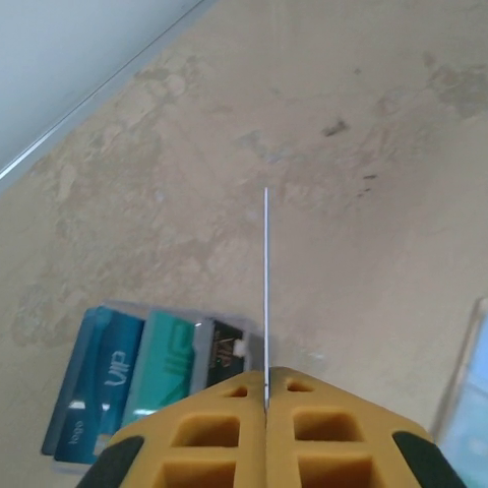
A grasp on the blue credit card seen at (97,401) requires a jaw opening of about 32 mm.
